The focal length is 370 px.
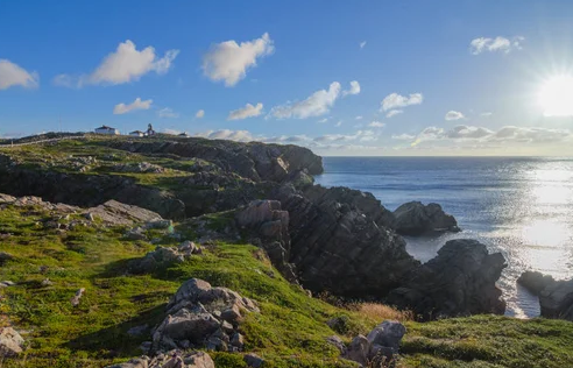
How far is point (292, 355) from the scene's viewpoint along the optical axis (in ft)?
39.8

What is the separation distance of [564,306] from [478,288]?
7.48 m

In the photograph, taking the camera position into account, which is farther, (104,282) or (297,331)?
(104,282)

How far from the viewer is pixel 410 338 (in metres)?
17.1

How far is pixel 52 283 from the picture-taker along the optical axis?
18.0 metres

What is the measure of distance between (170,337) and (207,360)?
2781 mm

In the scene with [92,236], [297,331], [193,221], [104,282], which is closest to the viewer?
[297,331]

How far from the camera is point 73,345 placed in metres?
12.2

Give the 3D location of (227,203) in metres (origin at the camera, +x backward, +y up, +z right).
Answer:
(-56.40, -3.01, -9.09)

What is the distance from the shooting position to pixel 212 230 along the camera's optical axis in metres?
35.7

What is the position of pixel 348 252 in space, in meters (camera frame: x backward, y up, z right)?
(-44.67, -8.28, 7.49)

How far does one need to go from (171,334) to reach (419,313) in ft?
99.6

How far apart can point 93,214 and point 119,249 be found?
10468mm

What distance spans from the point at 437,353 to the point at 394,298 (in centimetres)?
2432

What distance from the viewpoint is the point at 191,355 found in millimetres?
10265

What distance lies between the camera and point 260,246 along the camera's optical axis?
111ft

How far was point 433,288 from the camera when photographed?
132ft

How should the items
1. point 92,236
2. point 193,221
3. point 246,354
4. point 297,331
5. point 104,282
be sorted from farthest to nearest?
1. point 193,221
2. point 92,236
3. point 104,282
4. point 297,331
5. point 246,354

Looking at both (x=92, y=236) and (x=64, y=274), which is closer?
(x=64, y=274)

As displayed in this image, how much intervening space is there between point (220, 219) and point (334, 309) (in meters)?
18.8

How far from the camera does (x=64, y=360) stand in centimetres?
1090

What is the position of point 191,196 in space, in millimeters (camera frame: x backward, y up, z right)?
(-57237, -1974, -14902)

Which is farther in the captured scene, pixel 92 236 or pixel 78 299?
pixel 92 236
